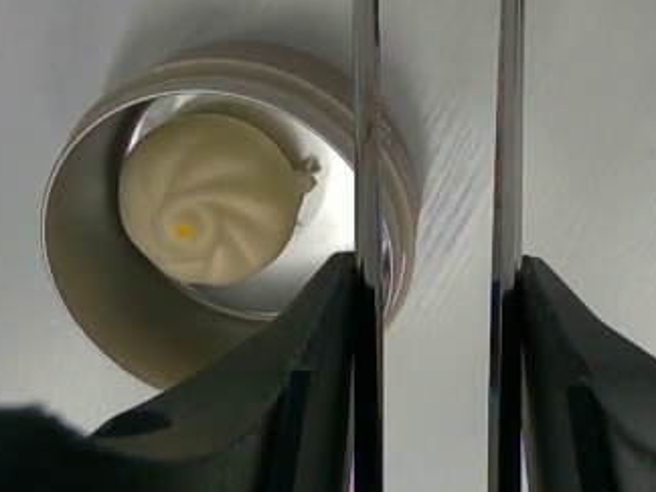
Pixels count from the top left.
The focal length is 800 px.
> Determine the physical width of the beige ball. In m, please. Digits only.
0.056
